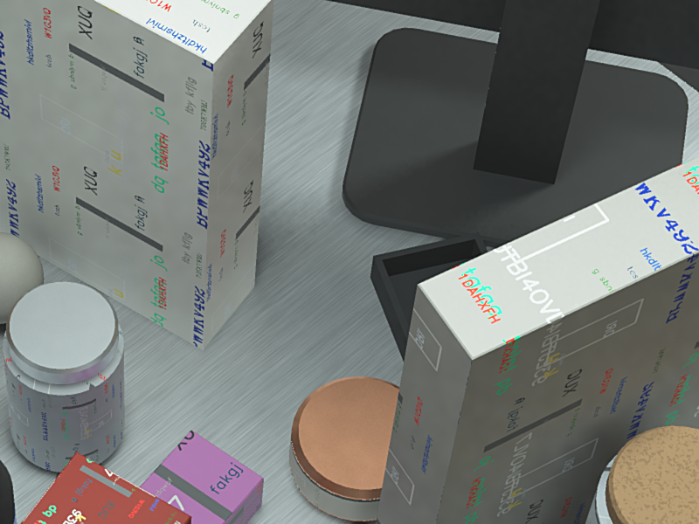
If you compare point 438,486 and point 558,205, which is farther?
point 558,205

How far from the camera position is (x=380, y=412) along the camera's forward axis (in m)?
1.319

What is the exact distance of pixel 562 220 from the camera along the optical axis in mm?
1102

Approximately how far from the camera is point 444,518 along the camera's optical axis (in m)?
1.183

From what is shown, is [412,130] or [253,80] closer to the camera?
[253,80]

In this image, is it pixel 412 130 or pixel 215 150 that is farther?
pixel 412 130

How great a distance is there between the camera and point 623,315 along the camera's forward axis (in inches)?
43.57

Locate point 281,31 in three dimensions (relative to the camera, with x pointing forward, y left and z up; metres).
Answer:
(1.534, 0.047, 0.161)

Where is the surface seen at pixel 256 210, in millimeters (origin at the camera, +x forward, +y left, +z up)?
(1334, 56, 32)

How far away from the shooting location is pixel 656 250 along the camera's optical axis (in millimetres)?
1095

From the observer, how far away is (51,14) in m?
1.203

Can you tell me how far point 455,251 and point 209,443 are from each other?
224 millimetres

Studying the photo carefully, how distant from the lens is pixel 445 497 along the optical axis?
1161mm

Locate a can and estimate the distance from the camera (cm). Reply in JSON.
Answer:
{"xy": [343, 445], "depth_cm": 130.3}

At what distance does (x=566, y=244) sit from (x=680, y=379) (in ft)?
0.526

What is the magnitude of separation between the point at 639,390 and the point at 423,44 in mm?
410

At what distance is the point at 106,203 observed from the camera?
4.311ft

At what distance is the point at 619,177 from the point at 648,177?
0.064 feet
